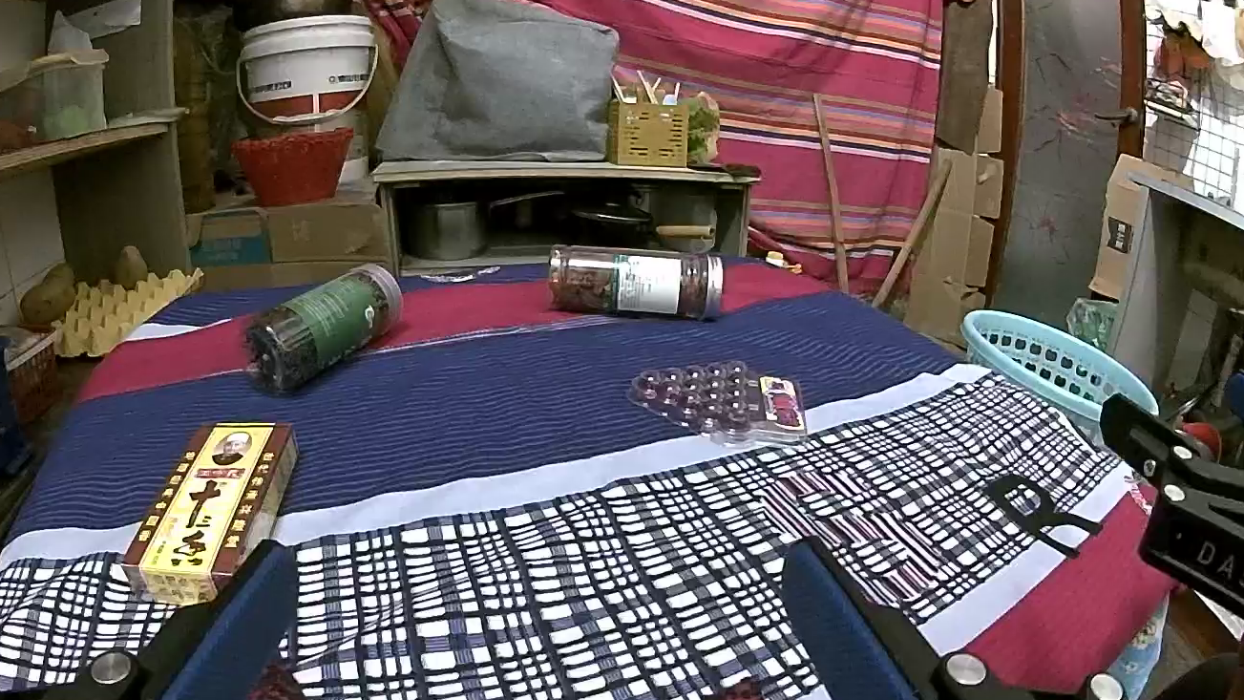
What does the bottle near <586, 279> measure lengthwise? About 14.5 cm
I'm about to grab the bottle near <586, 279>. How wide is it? About 5.2 cm
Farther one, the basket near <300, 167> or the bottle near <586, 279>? The basket
